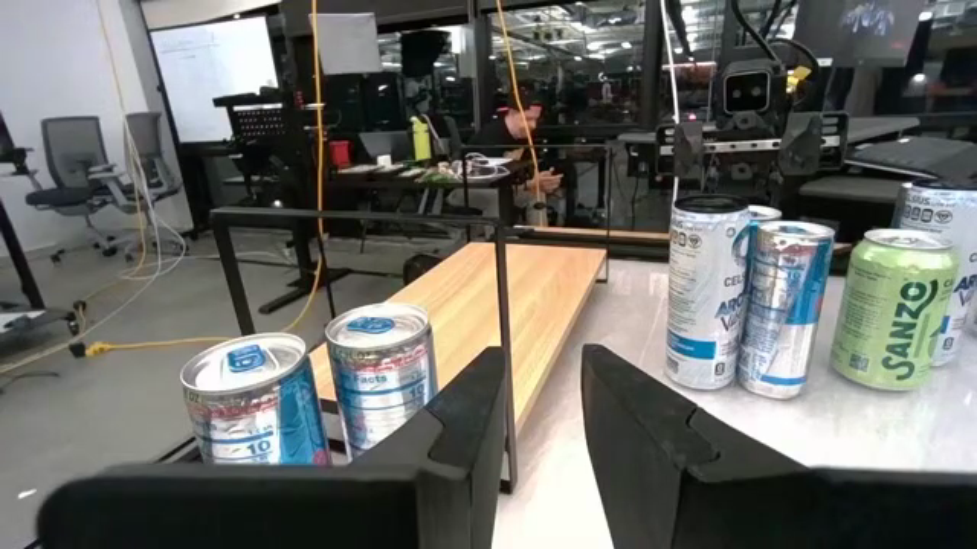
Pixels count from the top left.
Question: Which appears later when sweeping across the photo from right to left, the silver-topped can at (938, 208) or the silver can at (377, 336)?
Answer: The silver can

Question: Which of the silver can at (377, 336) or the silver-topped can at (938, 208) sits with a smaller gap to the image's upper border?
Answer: The silver-topped can

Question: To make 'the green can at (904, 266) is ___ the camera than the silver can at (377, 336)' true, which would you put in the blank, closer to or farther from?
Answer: Farther from

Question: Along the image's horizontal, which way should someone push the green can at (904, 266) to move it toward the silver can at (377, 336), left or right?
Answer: Left

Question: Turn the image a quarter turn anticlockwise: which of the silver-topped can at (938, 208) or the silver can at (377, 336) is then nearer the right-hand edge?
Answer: The silver can

